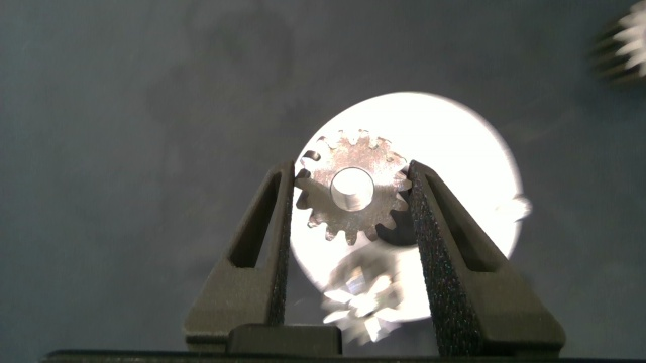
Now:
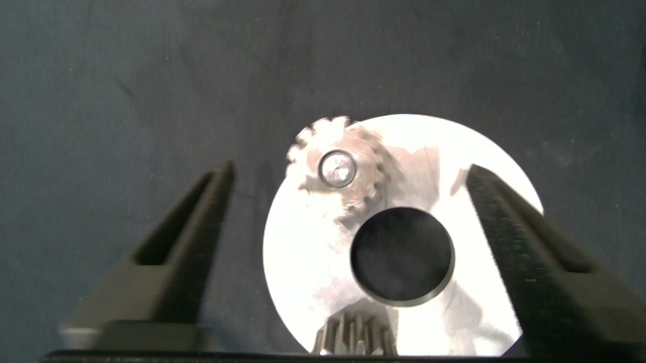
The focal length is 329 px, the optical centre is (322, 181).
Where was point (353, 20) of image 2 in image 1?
[365, 20]
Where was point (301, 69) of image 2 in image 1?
[321, 57]
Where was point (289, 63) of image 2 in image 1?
[312, 52]
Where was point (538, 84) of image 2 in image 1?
[509, 75]
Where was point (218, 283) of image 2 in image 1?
hidden
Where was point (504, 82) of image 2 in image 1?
[482, 73]
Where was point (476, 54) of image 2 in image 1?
[461, 51]
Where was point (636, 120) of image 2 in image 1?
[583, 106]
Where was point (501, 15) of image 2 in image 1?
[480, 21]
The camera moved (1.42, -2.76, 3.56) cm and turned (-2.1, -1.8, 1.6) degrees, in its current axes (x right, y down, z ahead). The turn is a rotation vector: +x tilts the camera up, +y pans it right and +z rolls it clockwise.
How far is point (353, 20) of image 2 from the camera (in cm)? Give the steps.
Match in image 1: (365, 20)
Lens distortion: small
Without the rotation = (365, 20) rotated by (2.1, 1.8, -1.6) degrees = (372, 3)
Shift in x = 372 - 353 = 19 px
Pixels from centre = 372 - 322 = 50 px
Depth = (focal length * move right - pixels from centre * move ahead) / shift = (329 * 1.42 - 50 * 3.56) / 19 = (467.18 - 178) / 19 = 289.18 / 19 = 15.2 cm
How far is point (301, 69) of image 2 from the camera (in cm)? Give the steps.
Match in image 1: (321, 57)
Lens distortion: small
Without the rotation = (321, 57) rotated by (2.1, 1.8, -1.6) degrees = (328, 43)
Shift in x = 328 - 301 = 27 px
Pixels from centre = 328 - 322 = 6 px
Depth = (focal length * move right - pixels from centre * move ahead) / shift = (329 * 1.42 - 6 * 3.56) / 27 = (467.18 - 21.36) / 27 = 445.82 / 27 = 16.5 cm
